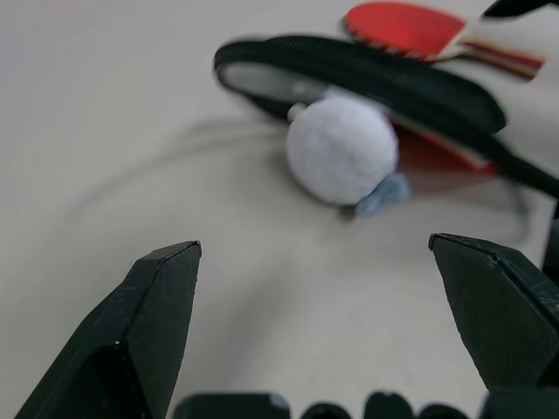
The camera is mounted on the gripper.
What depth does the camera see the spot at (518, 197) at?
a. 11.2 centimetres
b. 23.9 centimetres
b. 23.9 centimetres
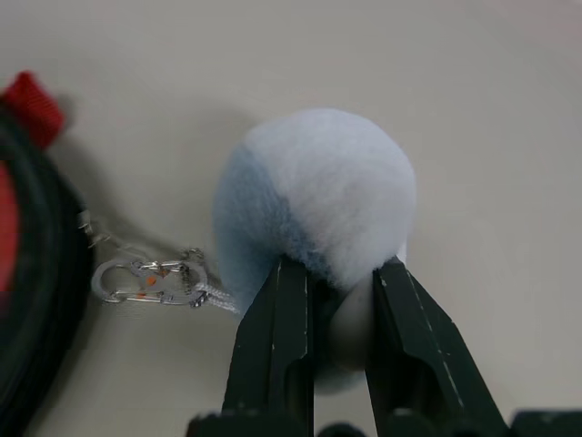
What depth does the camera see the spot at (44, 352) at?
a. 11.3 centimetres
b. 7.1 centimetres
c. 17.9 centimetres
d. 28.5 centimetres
a. 11.3 centimetres
